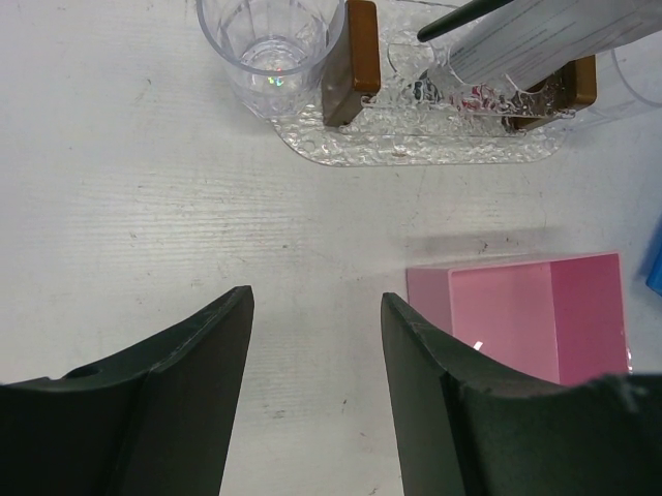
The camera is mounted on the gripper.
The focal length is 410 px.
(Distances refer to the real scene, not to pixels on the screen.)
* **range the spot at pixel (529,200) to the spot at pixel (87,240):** 371 mm
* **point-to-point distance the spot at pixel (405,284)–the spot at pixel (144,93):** 252 mm
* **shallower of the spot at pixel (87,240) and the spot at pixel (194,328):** The spot at pixel (194,328)
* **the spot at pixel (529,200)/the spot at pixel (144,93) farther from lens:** The spot at pixel (529,200)
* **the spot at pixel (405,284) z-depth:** 344 mm
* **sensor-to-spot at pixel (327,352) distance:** 326 mm
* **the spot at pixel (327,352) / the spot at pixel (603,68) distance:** 299 mm
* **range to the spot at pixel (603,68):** 296 mm
